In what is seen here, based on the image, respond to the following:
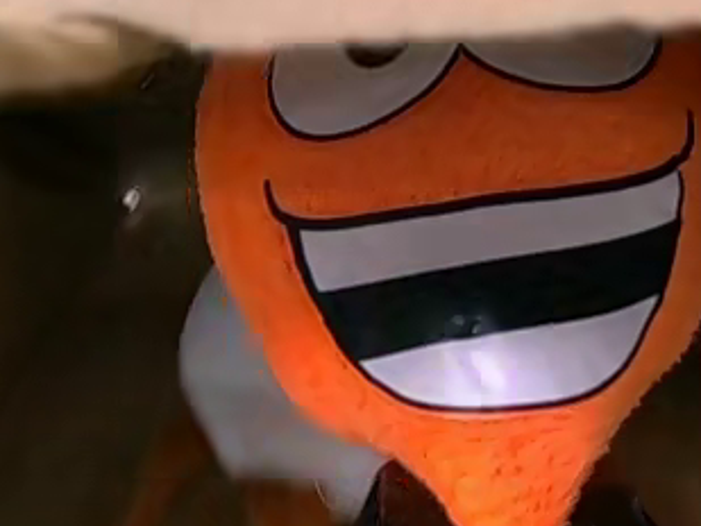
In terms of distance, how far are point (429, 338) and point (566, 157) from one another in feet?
0.066

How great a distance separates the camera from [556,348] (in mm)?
79

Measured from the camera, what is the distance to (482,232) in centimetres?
8.1

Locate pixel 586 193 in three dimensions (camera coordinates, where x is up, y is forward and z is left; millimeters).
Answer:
(6, 80, -21)

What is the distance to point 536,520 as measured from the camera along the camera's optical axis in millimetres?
76

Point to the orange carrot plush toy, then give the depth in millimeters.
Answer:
(468, 257), 81 millimeters

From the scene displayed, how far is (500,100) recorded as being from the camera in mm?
81

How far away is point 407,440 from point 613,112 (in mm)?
35

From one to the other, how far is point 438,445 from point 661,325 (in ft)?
0.076

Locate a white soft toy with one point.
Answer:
(234, 391)

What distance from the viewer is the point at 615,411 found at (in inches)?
3.12

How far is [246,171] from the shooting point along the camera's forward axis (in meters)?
0.090

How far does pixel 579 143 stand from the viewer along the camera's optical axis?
0.262 ft

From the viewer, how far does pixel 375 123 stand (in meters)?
0.084

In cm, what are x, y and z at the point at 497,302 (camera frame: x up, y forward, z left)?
(-0.4, 8.0, -1.3)
